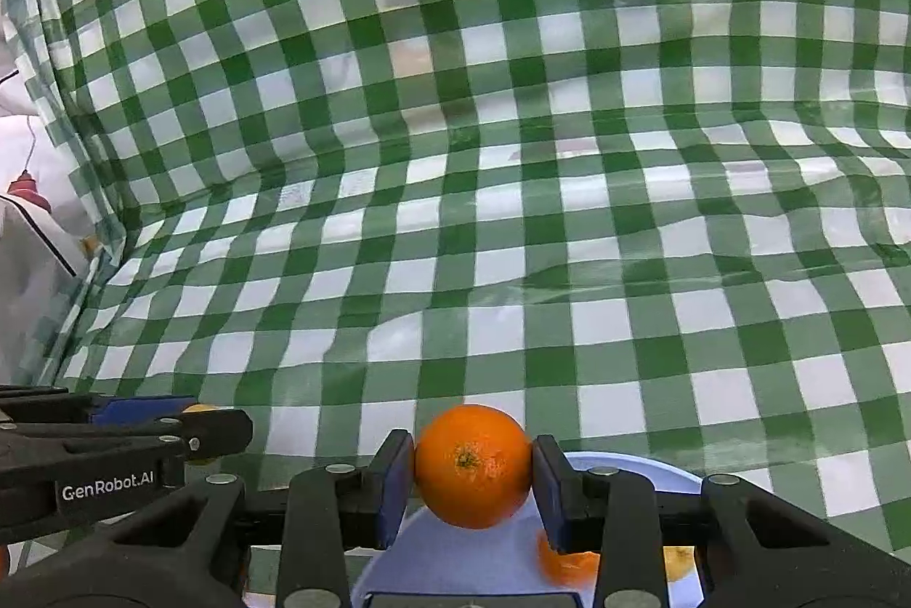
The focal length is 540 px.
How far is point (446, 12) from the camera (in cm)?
37.5
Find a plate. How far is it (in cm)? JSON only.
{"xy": [435, 557], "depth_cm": 23.0}
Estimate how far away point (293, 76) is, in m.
0.41
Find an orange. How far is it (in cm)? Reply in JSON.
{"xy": [471, 459], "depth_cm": 12.9}
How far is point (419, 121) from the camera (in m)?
0.43
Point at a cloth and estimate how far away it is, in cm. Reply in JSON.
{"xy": [665, 147], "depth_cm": 38.6}
